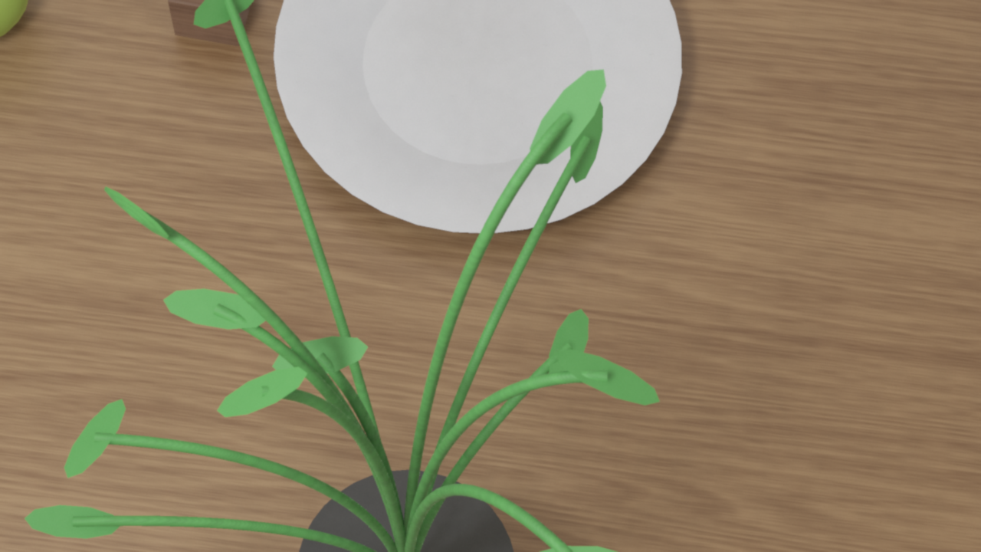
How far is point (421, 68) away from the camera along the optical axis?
1.02 metres

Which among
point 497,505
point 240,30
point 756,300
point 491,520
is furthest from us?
point 756,300

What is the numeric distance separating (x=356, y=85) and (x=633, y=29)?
0.469 ft

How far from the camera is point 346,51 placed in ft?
3.35

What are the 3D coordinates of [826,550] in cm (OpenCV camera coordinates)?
(15.4, 12.6, 92.6)

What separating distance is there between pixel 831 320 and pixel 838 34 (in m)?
0.16

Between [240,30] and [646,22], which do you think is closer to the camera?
[240,30]

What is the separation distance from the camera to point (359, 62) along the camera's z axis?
3.351ft

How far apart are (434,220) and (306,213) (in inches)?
8.65

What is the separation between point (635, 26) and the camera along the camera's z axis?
3.368 ft

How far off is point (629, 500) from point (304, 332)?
0.569ft

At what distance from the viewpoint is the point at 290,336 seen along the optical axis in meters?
0.66

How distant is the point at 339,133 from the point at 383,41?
62mm

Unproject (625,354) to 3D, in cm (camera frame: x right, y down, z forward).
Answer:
(6.4, 3.7, 96.4)

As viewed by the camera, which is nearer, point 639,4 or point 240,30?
point 240,30

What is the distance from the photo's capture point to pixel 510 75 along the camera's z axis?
102.2 cm

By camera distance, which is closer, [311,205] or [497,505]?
[497,505]

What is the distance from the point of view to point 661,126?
1.00 metres

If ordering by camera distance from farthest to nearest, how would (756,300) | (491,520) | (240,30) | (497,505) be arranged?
(756,300), (491,520), (240,30), (497,505)

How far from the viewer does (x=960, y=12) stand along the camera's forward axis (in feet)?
3.44

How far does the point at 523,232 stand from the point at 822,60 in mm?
184

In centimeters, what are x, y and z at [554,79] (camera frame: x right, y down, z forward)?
(3.2, -9.9, 102.1)

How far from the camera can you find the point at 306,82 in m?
1.00
